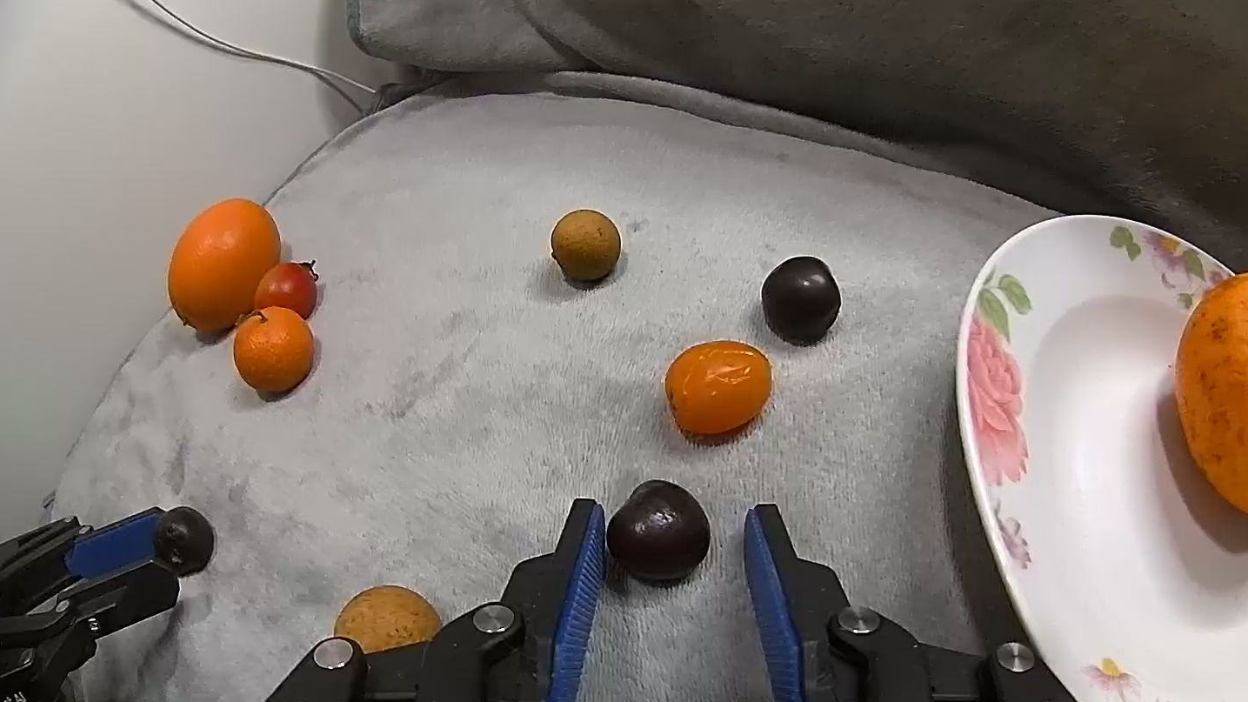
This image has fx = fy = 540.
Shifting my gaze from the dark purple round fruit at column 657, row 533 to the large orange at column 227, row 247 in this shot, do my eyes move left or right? left
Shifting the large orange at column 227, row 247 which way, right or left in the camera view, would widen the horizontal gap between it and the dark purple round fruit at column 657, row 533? left
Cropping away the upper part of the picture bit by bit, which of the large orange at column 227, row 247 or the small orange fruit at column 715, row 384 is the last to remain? the small orange fruit
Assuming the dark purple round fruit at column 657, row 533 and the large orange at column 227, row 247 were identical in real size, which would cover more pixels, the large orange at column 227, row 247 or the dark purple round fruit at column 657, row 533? the dark purple round fruit
